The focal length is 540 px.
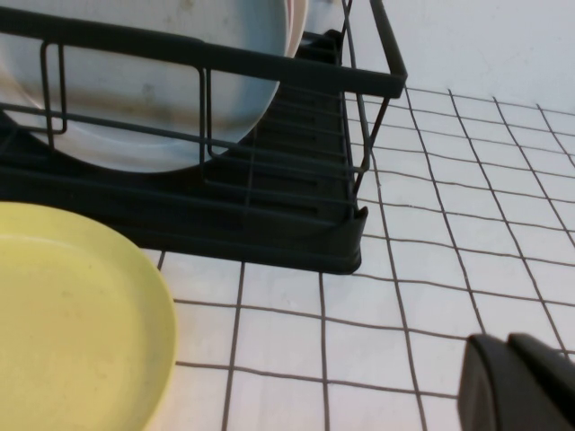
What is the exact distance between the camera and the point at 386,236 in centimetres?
40.1

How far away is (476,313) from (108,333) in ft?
0.759

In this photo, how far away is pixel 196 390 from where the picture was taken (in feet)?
0.916

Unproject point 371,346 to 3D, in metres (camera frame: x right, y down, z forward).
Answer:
(0.054, 0.074, 0.323)

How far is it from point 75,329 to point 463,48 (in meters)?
0.477

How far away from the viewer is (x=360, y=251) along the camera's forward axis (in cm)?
38.2

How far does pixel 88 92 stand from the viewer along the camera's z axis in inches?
14.62

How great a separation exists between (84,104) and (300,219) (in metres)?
0.168

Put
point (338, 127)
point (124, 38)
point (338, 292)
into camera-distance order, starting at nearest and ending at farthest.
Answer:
point (124, 38) → point (338, 292) → point (338, 127)

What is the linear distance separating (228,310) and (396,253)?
5.37 inches

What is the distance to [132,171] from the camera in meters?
0.373

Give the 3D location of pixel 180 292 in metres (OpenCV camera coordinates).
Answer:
(-0.060, 0.042, 0.322)

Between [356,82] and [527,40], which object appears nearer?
[356,82]

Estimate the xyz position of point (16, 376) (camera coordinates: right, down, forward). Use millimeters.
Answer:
(-128, 75, 265)

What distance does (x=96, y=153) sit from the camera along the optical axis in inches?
14.66

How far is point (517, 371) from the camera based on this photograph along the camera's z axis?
3.72 inches

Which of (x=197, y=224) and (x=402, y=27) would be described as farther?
(x=402, y=27)

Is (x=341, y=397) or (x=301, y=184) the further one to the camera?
(x=301, y=184)

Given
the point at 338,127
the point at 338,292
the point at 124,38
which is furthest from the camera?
the point at 338,127

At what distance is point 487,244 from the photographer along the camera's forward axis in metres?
0.417

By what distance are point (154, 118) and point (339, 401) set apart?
0.228 metres

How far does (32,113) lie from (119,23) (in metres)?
0.078

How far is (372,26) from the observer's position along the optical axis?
56.1 cm
